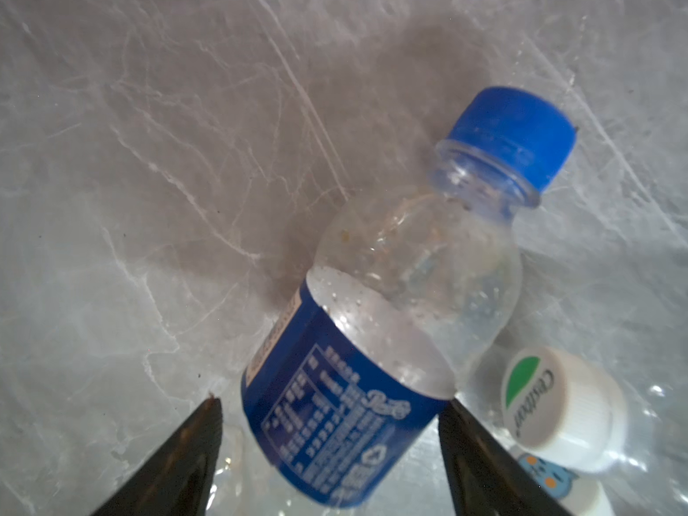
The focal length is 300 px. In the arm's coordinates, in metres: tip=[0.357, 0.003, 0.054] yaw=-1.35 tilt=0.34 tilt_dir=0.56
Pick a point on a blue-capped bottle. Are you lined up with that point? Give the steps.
Blue-capped bottle: pixel (390, 384)
Where the gripper would land: (328, 418)
Offset right in the image ≈ 0.018 m
Offset up in the image ≈ 0.020 m
Image right, in the arm's axes = (cos(yaw), sin(yaw)) = (cos(-1.35), sin(-1.35)) = (0.219, -0.976)
Image up, in the arm's axes = (-sin(yaw), cos(yaw)) = (0.976, 0.219)
Move = offset right * image right + offset up * image up = 0.018 * (0.219, -0.976) + 0.020 * (0.976, 0.219) = (0.023, -0.013) m
Target = tip + move = (0.357, 0.003) + (0.023, -0.013) = (0.380, -0.010) m
Length of the move = sqrt(0.023^2 + (-0.013)^2) = 0.026 m
Lined up (within 0.02 m)? 0.026 >= 0.02, so no
